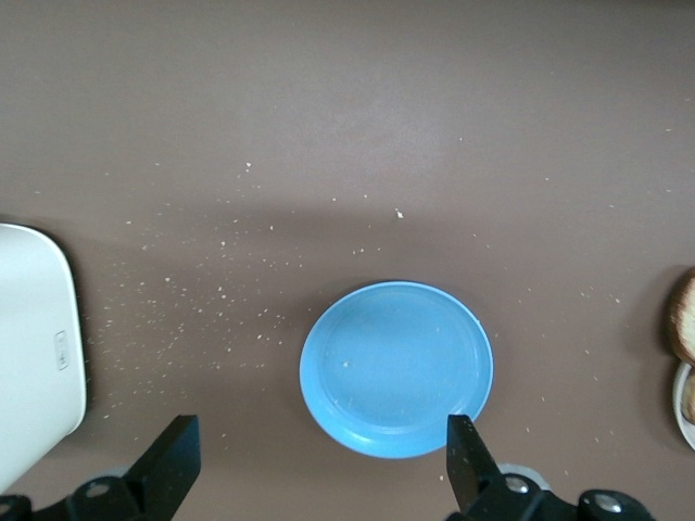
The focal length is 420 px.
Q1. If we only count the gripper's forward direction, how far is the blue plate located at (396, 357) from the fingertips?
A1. Estimated 278 mm.

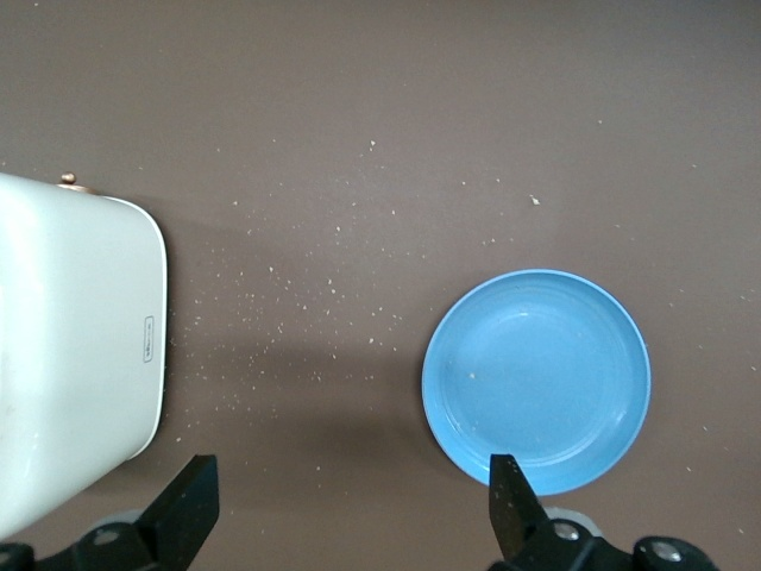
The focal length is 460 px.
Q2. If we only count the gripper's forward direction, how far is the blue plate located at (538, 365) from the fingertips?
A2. Estimated 249 mm.

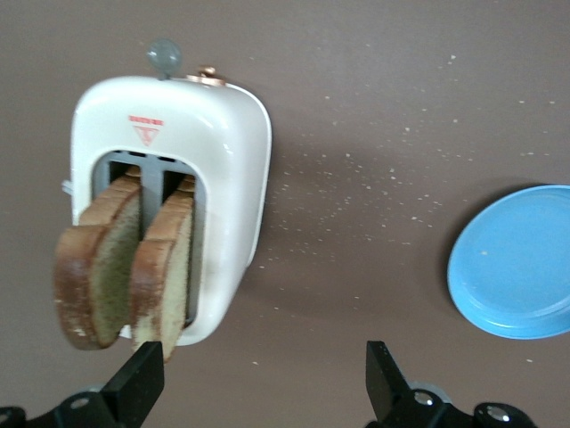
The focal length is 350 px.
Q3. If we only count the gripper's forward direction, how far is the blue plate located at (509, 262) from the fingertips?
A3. Estimated 251 mm.

